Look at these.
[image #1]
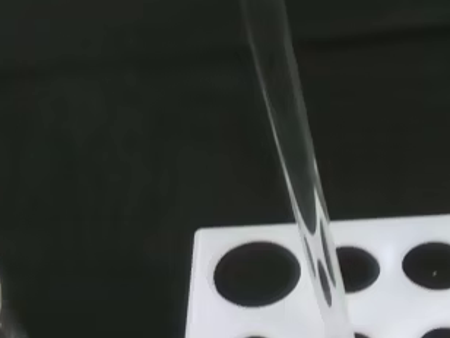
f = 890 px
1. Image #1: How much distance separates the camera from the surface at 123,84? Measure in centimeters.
53.4cm
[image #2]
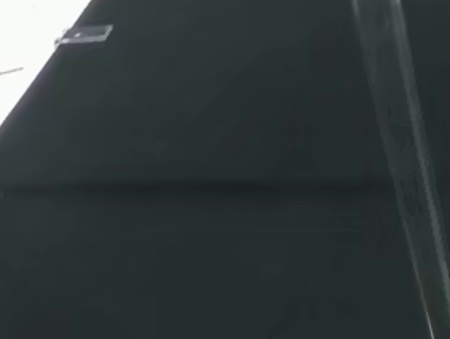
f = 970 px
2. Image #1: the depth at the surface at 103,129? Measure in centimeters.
50.8cm
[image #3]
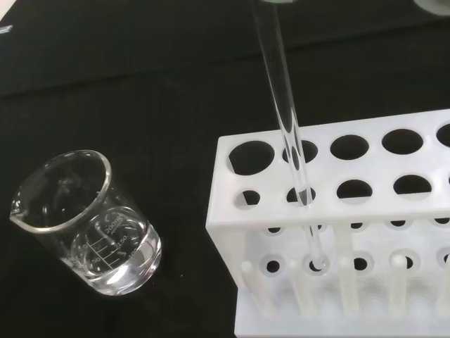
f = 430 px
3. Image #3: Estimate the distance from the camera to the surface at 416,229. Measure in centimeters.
30.4cm
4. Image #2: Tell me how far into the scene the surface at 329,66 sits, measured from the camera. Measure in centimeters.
68.5cm
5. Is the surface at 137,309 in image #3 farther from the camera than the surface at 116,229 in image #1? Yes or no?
no
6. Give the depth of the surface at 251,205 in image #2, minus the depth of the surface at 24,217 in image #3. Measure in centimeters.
30.4cm
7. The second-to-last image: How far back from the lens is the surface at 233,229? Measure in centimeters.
57.9cm
